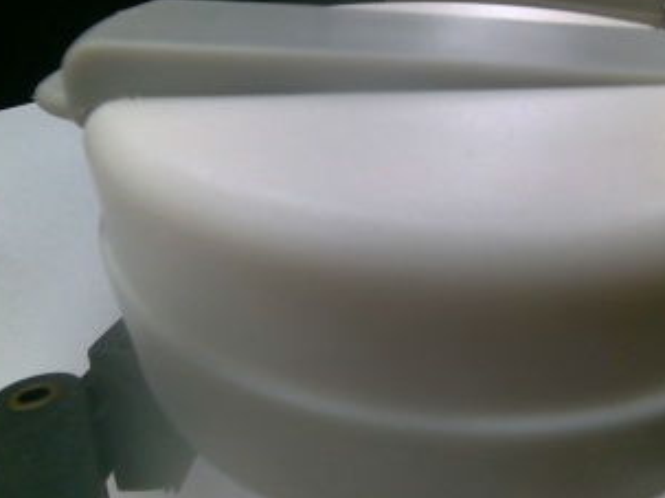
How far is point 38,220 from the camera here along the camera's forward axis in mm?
249

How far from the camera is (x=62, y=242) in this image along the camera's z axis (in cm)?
23.3

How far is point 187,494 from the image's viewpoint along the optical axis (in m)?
0.133

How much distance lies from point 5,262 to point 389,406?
0.745 ft

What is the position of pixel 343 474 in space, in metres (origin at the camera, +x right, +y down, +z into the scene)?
(0.001, 0.029, 0.060)

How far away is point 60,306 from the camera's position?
0.197 meters

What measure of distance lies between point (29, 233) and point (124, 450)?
0.205m

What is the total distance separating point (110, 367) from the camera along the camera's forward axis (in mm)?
74

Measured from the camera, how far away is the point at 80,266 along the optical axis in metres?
0.218

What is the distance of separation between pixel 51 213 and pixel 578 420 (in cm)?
26.7

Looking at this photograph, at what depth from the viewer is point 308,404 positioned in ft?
0.187

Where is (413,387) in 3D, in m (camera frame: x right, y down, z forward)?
(0.009, 0.015, 0.053)

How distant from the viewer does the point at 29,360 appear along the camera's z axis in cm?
17.5

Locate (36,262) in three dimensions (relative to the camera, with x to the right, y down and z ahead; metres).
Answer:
(-0.132, 0.006, 0.222)

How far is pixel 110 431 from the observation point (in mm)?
73

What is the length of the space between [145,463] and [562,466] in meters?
0.061

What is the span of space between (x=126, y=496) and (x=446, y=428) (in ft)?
0.336

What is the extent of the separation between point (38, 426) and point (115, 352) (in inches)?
0.61
